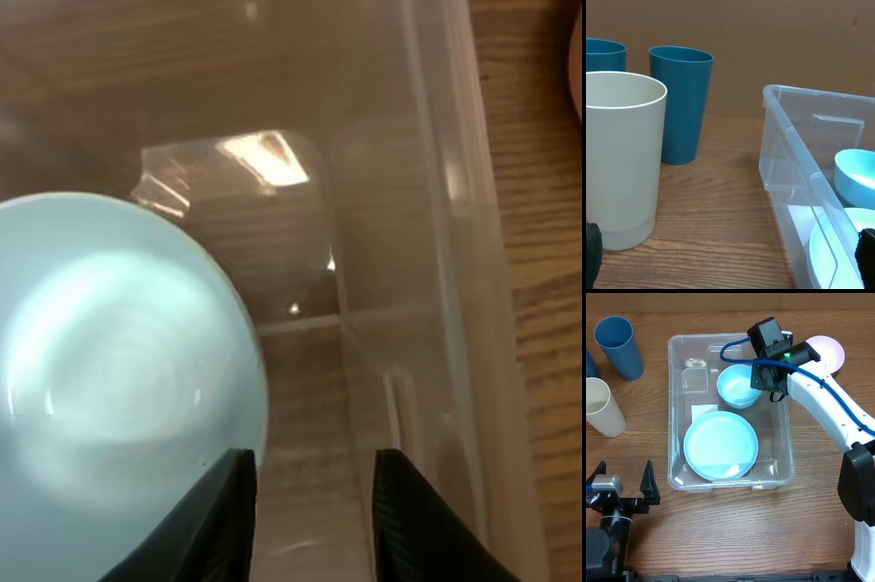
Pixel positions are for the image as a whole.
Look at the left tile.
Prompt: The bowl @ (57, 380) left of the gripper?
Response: yes

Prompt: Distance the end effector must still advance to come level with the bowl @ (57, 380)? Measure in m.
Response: approx. 0.076 m

